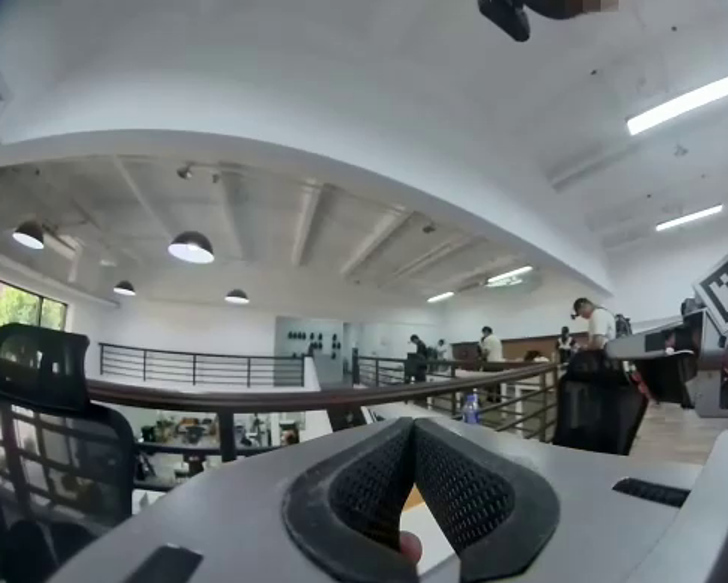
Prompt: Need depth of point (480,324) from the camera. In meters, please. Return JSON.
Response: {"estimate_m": 5.671}

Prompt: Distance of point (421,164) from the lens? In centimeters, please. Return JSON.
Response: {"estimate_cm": 145.4}

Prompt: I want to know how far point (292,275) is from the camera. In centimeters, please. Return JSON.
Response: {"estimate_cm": 624.8}

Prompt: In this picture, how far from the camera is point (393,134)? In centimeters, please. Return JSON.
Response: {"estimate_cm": 143.1}

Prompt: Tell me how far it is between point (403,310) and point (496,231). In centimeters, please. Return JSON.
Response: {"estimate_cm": 511.1}

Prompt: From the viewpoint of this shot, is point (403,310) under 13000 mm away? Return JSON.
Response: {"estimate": true}

